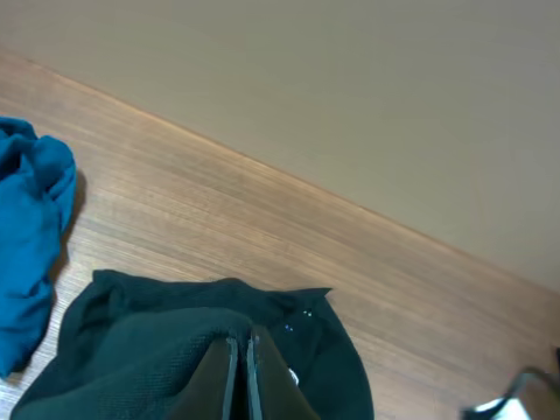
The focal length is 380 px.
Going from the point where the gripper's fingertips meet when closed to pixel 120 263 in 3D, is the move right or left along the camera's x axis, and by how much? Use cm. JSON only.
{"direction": "left", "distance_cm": 19.7}

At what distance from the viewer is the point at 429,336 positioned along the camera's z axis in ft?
1.95

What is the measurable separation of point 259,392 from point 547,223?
717mm

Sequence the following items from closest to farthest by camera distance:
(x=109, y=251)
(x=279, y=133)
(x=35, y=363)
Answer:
(x=35, y=363) → (x=109, y=251) → (x=279, y=133)

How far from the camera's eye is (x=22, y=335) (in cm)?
37.0

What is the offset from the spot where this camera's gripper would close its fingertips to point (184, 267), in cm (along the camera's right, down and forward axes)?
(-12.0, 4.4, 40.8)

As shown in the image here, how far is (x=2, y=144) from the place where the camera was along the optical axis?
0.39m

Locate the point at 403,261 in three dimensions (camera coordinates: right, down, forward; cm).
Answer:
(20.7, 8.8, 66.1)

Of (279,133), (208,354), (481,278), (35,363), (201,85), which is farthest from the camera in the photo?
(481,278)

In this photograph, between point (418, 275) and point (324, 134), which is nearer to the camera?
point (324, 134)

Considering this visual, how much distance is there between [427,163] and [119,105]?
20.05 inches

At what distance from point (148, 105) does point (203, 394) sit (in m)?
0.64

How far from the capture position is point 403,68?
1.626 feet

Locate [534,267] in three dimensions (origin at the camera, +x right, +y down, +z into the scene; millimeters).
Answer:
(460, 105, 723)

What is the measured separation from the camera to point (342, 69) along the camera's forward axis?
0.51 m

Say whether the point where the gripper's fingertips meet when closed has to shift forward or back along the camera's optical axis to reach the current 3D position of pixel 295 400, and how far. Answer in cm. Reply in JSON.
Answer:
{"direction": "back", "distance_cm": 3.5}

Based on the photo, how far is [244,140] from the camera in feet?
2.11

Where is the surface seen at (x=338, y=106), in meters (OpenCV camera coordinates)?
(0.084, -0.150, 0.558)

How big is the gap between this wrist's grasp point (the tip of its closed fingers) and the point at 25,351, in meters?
0.39

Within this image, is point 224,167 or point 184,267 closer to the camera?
point 184,267

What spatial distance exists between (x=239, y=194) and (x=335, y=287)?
8.17 inches

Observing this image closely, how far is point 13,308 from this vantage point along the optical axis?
371 millimetres

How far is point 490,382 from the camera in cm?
58.9

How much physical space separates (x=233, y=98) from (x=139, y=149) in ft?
0.56

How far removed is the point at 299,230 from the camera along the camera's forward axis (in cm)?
61.5

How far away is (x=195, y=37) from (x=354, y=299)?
0.44 meters

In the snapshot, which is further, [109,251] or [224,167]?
[224,167]
